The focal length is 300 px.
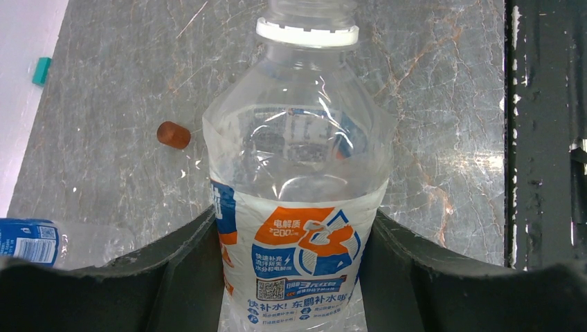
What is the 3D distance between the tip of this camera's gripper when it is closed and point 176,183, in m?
0.279

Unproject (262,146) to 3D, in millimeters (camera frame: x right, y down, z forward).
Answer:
(-10, -6, 86)

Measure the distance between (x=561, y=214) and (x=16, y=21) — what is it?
2.656 feet

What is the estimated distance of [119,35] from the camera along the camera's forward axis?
48.4 cm

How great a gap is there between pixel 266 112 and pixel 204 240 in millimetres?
47

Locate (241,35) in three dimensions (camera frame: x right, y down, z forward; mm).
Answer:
(-75, -174, 394)

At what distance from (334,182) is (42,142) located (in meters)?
0.602

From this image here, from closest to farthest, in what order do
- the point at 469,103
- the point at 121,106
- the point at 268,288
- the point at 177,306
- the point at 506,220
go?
the point at 177,306 < the point at 268,288 < the point at 506,220 < the point at 469,103 < the point at 121,106

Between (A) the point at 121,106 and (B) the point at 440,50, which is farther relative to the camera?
(A) the point at 121,106

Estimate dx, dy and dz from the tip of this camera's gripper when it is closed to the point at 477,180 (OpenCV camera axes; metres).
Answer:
(0.163, -0.006, 0.116)

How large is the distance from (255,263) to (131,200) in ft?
1.208

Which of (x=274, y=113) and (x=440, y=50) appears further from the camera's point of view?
(x=440, y=50)

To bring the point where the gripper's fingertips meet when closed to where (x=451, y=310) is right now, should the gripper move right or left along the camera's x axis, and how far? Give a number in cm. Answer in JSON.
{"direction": "right", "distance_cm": 3.2}

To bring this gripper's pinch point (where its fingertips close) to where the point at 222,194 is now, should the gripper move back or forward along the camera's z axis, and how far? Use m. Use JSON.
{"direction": "back", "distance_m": 0.057}

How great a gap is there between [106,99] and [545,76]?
21.92 inches

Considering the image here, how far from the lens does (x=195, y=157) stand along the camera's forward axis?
0.379m

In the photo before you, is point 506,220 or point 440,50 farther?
point 440,50

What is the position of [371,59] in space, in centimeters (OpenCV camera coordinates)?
(7.9, -11.7, 32.4)

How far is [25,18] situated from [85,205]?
37.7 centimetres

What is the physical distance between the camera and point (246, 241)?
3.80 inches

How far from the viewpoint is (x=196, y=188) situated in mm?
369

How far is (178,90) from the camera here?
1.356ft

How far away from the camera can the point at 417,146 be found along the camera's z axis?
0.289m

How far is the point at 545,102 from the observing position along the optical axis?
0.260 m

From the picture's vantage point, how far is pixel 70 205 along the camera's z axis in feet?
1.449

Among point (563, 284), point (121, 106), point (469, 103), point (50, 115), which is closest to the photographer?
point (563, 284)

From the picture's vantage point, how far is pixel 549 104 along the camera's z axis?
25.8 centimetres
